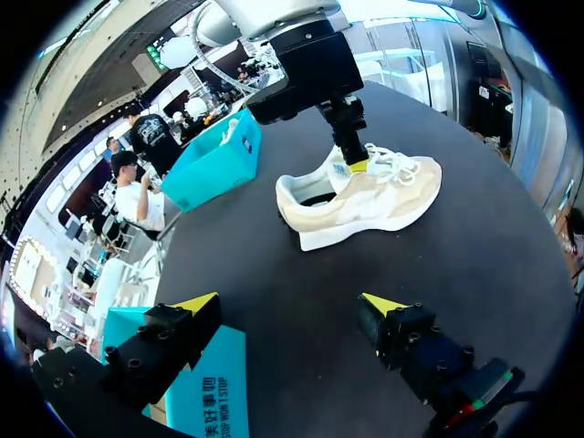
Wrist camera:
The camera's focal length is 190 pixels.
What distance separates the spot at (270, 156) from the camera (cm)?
about 59.2 centimeters
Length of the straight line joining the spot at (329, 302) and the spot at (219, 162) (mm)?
about 443 millimeters
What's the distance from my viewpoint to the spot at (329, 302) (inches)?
about 10.0 inches
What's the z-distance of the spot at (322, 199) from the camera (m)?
about 0.320 meters
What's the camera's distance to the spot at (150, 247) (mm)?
about 2361 millimeters
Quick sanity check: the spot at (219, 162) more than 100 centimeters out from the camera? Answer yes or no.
no
